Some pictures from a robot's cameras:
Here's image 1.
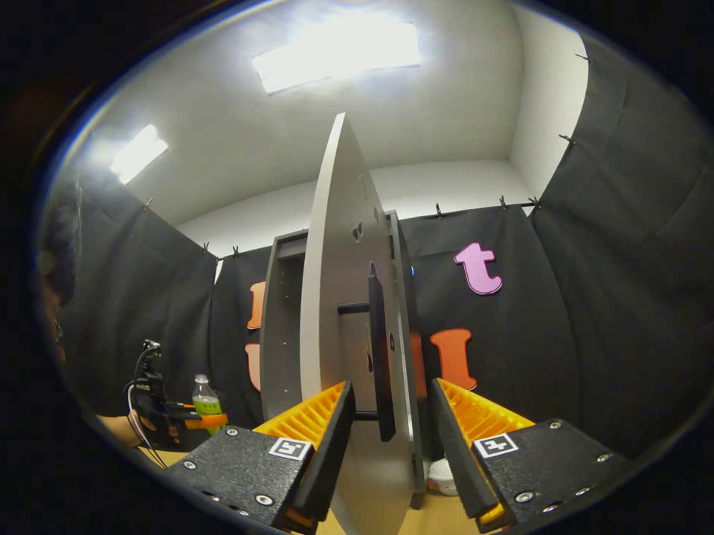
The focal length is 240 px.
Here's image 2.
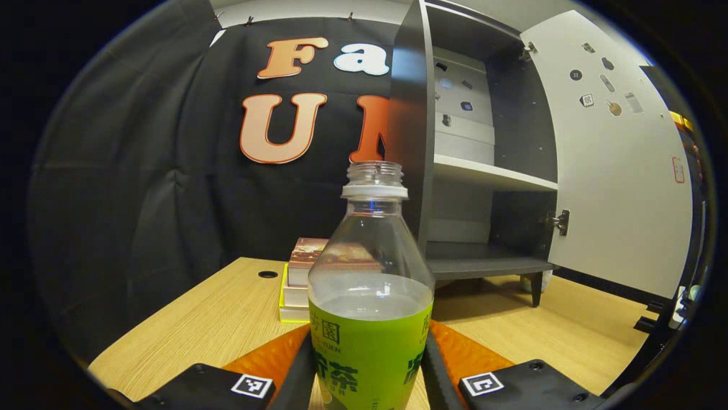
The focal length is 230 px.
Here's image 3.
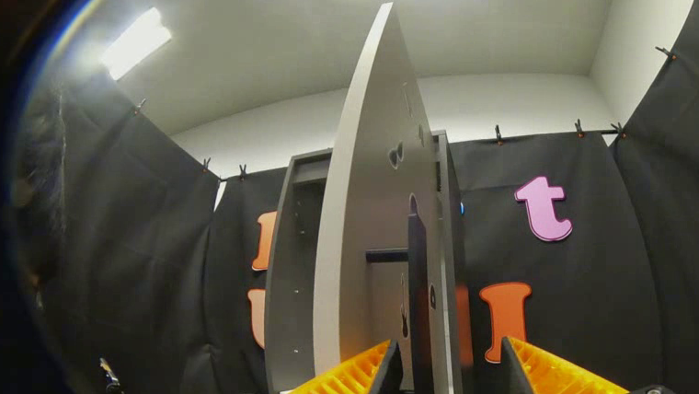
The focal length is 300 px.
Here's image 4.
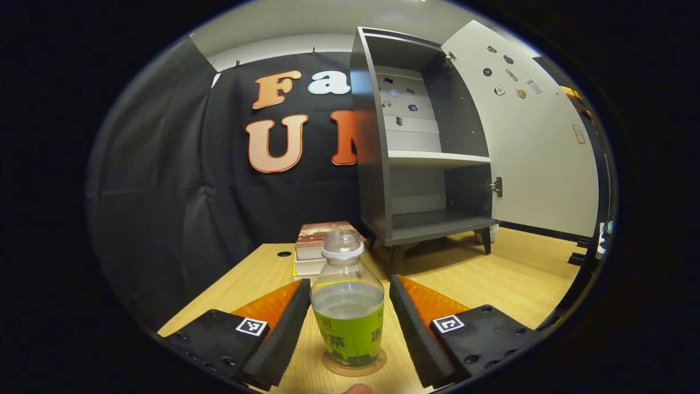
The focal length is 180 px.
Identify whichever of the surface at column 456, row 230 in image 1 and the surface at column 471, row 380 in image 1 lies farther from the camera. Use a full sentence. Looking at the surface at column 456, row 230 in image 1 and the surface at column 471, row 380 in image 1, the one further back is the surface at column 456, row 230 in image 1.
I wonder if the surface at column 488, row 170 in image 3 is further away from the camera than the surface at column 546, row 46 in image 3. No.
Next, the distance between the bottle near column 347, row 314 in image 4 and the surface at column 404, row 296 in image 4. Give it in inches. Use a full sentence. The actual distance between the bottle near column 347, row 314 in image 4 and the surface at column 404, row 296 in image 4 is close to 1.6 inches.
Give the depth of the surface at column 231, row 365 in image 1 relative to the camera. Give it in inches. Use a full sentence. From the lens, the surface at column 231, row 365 in image 1 is about 43.3 inches away.
